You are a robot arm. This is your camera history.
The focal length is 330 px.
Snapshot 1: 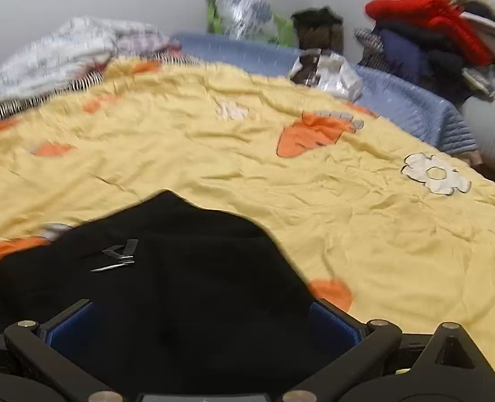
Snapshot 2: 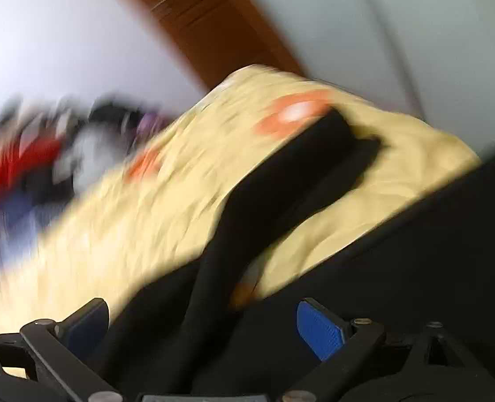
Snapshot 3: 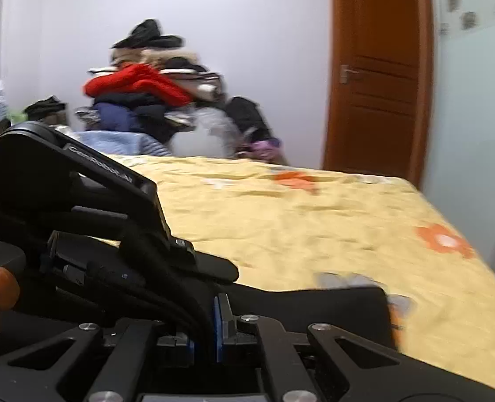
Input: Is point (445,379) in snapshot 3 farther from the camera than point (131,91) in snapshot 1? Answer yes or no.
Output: no
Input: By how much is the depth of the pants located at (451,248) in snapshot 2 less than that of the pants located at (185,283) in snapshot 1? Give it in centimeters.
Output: 7.1 centimeters
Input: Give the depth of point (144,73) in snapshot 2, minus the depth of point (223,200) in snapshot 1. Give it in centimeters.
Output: 187.2 centimeters
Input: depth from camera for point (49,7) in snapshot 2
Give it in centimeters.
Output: 178.1 centimeters
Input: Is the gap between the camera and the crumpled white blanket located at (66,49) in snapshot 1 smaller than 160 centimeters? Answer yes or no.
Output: yes
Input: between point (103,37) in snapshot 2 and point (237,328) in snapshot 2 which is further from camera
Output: point (103,37) in snapshot 2
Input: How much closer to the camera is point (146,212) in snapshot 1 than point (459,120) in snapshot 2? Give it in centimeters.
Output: 28.1 centimeters
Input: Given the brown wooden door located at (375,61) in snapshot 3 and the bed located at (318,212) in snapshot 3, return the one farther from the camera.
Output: the brown wooden door
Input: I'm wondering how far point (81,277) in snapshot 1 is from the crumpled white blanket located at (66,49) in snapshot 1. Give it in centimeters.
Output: 100.5 centimeters
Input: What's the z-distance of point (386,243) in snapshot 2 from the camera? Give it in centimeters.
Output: 16.4 centimeters
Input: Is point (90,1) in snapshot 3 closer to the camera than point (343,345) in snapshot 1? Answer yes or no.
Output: no
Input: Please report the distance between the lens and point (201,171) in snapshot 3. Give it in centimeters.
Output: 68.7 centimeters
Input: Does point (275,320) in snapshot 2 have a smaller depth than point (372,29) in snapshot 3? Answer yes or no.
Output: yes
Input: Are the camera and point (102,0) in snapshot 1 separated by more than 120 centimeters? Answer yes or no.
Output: yes
